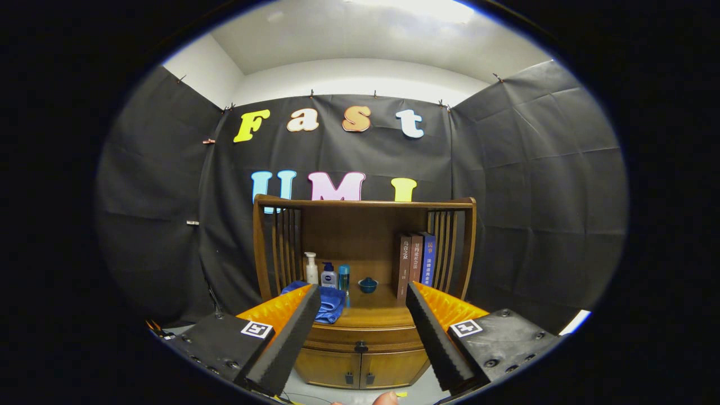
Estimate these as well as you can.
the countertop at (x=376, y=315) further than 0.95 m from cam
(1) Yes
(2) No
(2) No
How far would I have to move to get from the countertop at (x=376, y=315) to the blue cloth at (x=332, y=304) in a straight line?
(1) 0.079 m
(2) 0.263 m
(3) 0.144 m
(3) 0.144 m
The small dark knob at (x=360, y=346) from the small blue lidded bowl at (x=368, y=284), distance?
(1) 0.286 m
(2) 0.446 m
(1) 0.286 m
